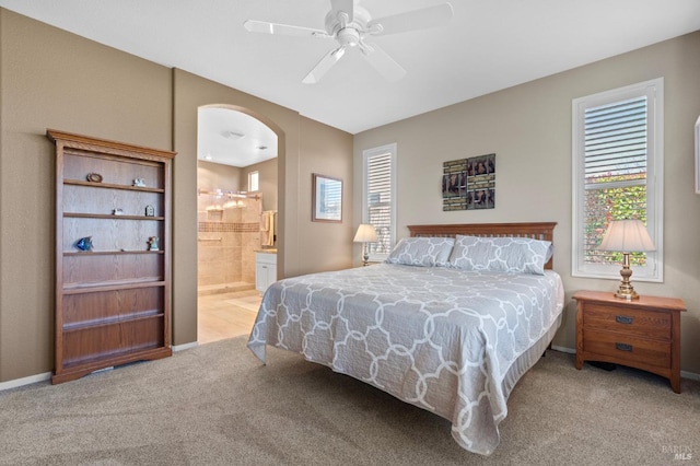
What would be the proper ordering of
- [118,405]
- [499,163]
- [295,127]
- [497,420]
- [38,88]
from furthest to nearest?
1. [295,127]
2. [499,163]
3. [38,88]
4. [118,405]
5. [497,420]

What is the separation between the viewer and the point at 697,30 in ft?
8.59

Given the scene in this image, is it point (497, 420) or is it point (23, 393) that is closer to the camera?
point (497, 420)

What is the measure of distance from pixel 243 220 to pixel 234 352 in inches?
182

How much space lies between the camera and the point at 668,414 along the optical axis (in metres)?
2.05

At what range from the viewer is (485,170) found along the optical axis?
380 cm

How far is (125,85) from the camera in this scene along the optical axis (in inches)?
116

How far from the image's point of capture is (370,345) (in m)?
1.93

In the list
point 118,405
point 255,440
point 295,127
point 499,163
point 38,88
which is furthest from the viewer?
point 295,127

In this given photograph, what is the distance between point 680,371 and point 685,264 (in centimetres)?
84

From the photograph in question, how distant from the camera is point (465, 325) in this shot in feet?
5.19

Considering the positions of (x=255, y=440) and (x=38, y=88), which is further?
(x=38, y=88)

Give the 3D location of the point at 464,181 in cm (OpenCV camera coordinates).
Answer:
(139, -63, 399)

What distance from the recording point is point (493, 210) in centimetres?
375

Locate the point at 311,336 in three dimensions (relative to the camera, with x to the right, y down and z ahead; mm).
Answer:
(-270, 720, 2287)

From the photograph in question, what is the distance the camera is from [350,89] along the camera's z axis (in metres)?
3.65

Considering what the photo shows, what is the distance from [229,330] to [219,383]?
146 centimetres

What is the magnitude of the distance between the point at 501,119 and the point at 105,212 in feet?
13.4

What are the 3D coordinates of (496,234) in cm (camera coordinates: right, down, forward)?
(164, 2, 369)

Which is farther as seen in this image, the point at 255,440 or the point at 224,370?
the point at 224,370

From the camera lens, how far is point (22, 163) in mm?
2477

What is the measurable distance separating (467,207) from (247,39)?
288 cm

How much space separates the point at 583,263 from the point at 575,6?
2.15 meters
